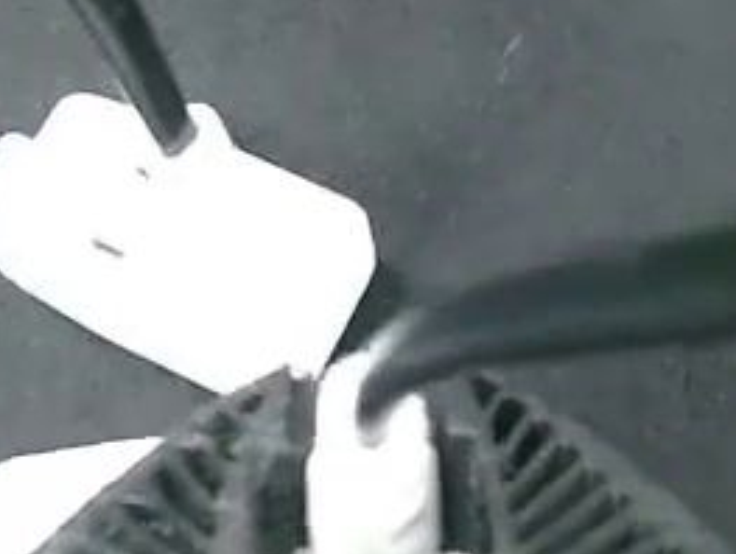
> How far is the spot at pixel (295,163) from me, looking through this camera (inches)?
It's roughly 7.7 inches from the lens.
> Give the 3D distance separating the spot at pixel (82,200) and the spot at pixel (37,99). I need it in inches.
approx 1.3 inches
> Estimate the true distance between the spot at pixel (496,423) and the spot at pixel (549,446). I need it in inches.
About 0.3 inches, straight-line.
